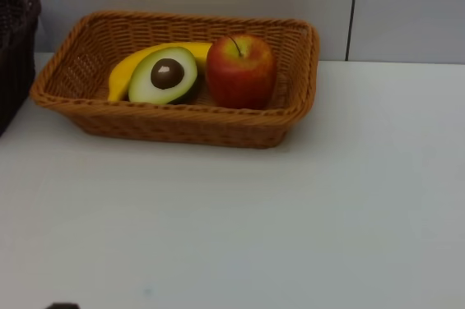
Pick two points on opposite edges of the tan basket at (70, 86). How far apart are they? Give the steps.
Actual size ≈ 29.8 cm
Opposite edges: (41, 72), (315, 85)
Size in pixels = sqrt((315 - 41)^2 + (85 - 72)^2) = 274 px
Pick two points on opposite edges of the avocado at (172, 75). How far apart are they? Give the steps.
Actual size ≈ 7.5 cm
Opposite edges: (132, 75), (197, 75)
Size in pixels = 197 - 132 = 65 px
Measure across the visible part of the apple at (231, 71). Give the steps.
Actual size ≈ 7.8 cm
Opposite edges: (206, 71), (276, 71)
Size in pixels = 276 - 206 = 70 px
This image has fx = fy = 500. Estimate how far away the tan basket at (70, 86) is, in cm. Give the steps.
Distance from the camera = focal length * actual size / size in pixels = 500 * 29.8 / 274 = 54.4 cm
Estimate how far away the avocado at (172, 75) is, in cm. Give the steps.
Distance from the camera = focal length * actual size / size in pixels = 500 * 7.5 / 65 = 57.7 cm
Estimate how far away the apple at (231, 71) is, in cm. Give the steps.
Distance from the camera = focal length * actual size / size in pixels = 500 * 7.8 / 70 = 55.7 cm
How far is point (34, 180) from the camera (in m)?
0.531
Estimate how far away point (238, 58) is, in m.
0.544
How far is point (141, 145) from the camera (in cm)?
57.4
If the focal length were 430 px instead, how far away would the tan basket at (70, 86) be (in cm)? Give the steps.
Distance from the camera = focal length * actual size / size in pixels = 430 * 29.8 / 274 = 46.8 cm
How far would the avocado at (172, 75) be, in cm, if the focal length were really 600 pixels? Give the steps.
Distance from the camera = focal length * actual size / size in pixels = 600 * 7.5 / 65 = 69.2 cm
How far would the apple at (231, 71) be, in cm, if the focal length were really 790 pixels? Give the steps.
Distance from the camera = focal length * actual size / size in pixels = 790 * 7.8 / 70 = 88.0 cm
